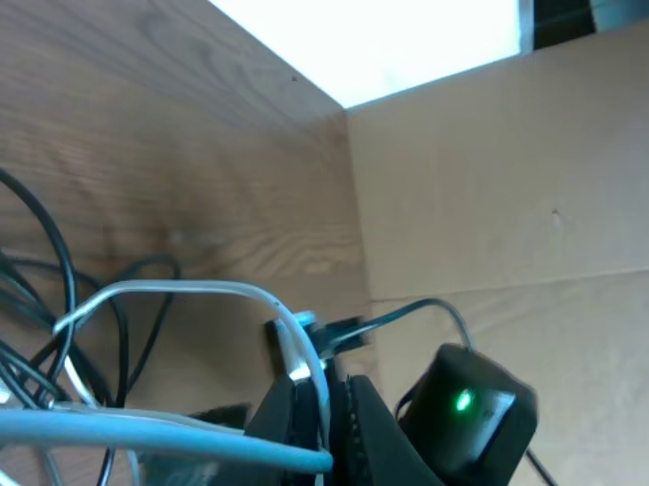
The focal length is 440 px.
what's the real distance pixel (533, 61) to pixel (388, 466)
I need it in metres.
0.886 metres
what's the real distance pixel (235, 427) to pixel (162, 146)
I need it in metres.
0.278 metres
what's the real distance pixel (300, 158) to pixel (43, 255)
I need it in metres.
0.463 metres
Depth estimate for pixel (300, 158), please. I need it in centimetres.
71.8 centimetres
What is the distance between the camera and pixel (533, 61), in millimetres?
783 millimetres
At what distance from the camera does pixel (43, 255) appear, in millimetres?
310 millimetres
